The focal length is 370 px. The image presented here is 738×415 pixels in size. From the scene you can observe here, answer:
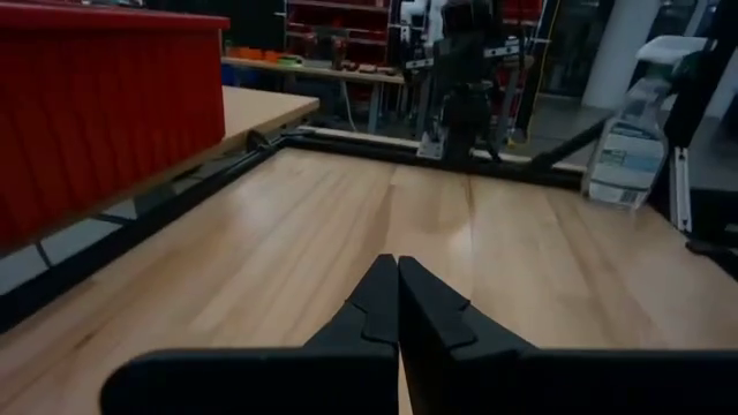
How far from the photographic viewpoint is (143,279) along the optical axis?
37.8 centimetres

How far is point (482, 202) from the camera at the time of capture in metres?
0.630

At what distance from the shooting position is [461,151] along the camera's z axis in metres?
0.741

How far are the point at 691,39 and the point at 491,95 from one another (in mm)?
301

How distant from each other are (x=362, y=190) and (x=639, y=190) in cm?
48.6

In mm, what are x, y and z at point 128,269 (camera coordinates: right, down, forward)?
(-256, 62, 389)

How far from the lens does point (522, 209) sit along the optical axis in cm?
62.1

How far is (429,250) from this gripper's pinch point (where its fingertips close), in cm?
37.5

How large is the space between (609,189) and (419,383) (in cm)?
72.0

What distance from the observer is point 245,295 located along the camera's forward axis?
37.1 centimetres

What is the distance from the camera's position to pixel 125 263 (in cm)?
39.9

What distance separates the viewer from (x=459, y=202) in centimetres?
62.1

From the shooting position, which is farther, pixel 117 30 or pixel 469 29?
pixel 469 29

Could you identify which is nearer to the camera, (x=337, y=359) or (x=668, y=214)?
(x=337, y=359)

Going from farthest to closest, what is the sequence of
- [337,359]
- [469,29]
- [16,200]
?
[469,29] > [16,200] > [337,359]

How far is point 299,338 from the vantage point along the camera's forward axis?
328mm

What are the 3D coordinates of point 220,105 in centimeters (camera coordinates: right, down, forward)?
(-27.3, -19.0, 67.2)

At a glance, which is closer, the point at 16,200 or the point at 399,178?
the point at 16,200

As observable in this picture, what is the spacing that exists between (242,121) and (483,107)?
0.522 m

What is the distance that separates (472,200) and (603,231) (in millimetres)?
204

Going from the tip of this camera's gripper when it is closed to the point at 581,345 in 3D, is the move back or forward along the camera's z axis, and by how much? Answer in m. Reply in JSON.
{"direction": "forward", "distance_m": 0.241}

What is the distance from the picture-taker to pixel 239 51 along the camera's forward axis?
11.288 ft

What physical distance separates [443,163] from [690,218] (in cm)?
42.5

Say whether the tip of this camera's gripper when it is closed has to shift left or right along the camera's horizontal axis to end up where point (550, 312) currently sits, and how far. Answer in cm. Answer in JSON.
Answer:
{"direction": "right", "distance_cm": 17.7}

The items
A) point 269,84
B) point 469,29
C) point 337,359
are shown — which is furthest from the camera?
point 269,84

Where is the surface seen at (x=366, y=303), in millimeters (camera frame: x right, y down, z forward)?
(-1, 19, 75)

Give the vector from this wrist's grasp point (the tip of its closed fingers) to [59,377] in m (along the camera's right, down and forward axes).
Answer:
(-0.242, 0.105, 0.164)
